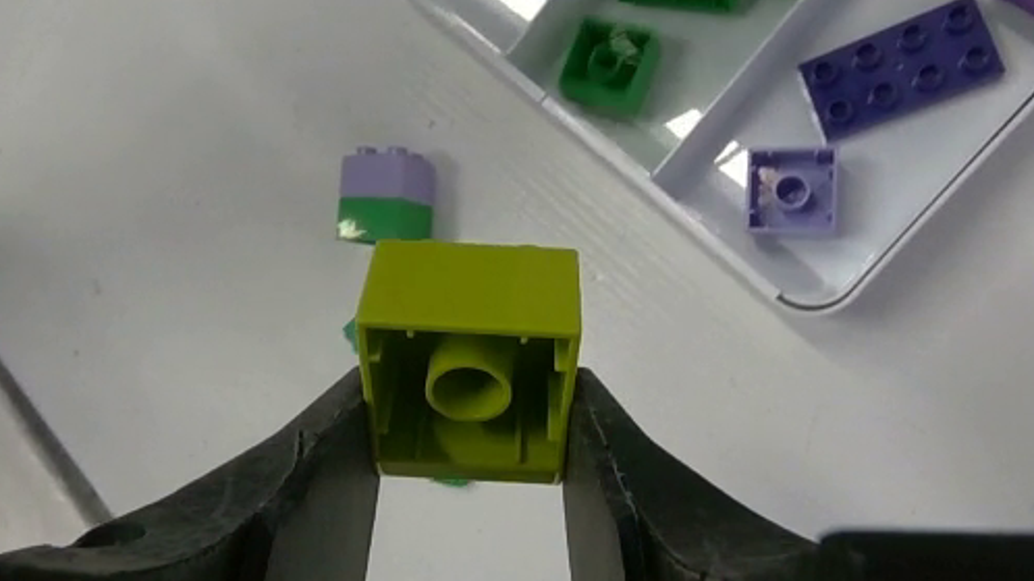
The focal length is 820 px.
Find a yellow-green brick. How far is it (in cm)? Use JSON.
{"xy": [468, 301], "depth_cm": 11.9}
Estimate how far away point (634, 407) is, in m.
0.345
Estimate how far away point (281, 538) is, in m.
0.081
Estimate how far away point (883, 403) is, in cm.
30.9
